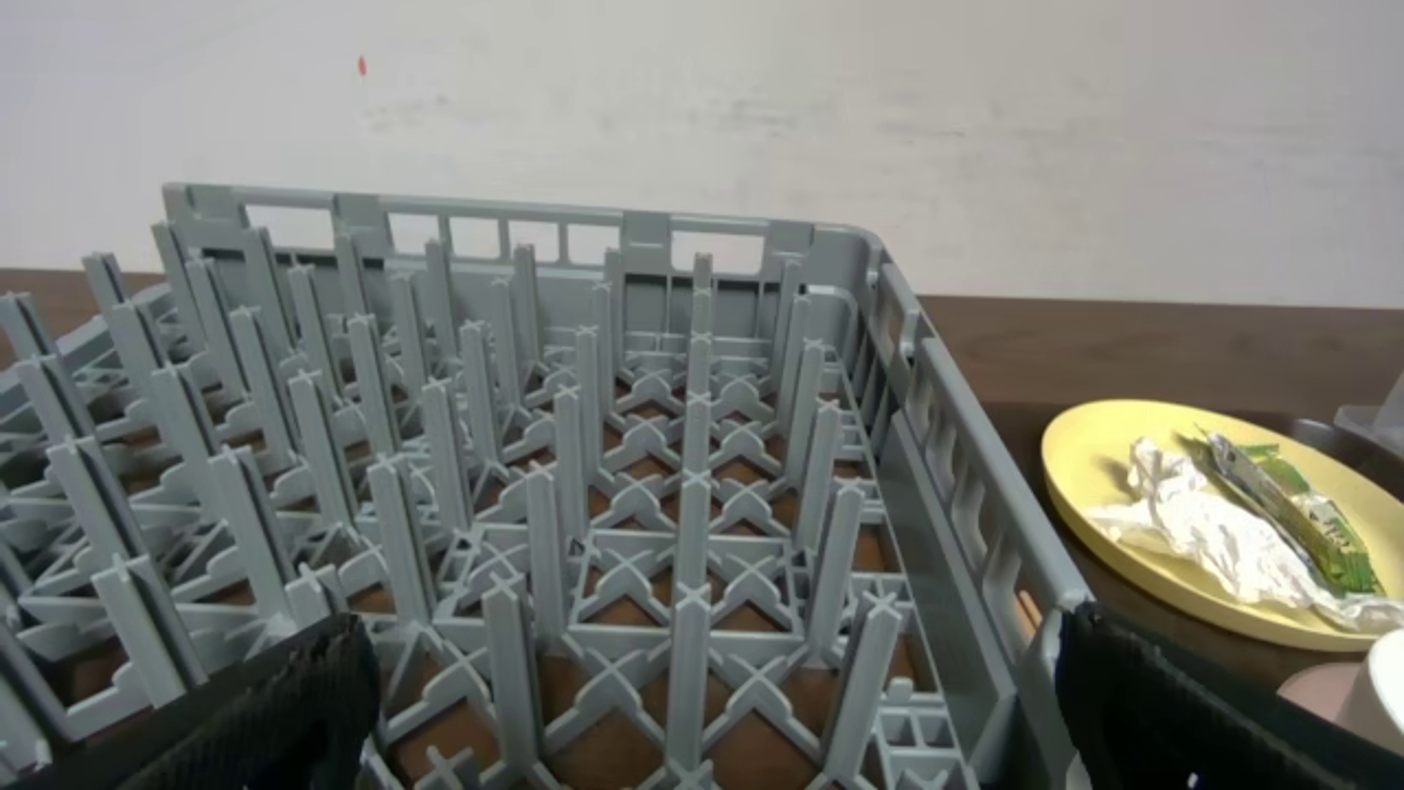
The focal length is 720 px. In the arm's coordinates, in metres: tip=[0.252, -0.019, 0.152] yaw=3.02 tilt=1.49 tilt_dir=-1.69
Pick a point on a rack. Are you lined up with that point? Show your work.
Rack: pixel (661, 483)
Spot straight below the gripper: below the picture
Gap right in the picture ≈ -0.012 m
Gap up in the picture ≈ 0.218 m
Picture right, in the arm's axes = (cos(yaw), sin(yaw)) = (cos(3.02), sin(3.02)) = (-0.993, 0.121)
Picture up, in the arm's axes = (-sin(yaw), cos(yaw)) = (-0.121, -0.993)
Move = gap right × picture right + gap up × picture up = -0.012 × (-0.993, 0.121) + 0.218 × (-0.121, -0.993) = (-0.014, -0.218) m
Goal = tip + move = (0.252, -0.019) + (-0.014, -0.218) = (0.238, -0.237) m
Length of the move = √((-0.014)² + (-0.218)²) = 0.218 m
Lined up (within 0.02 m)? 0.218 ≥ 0.02, so no
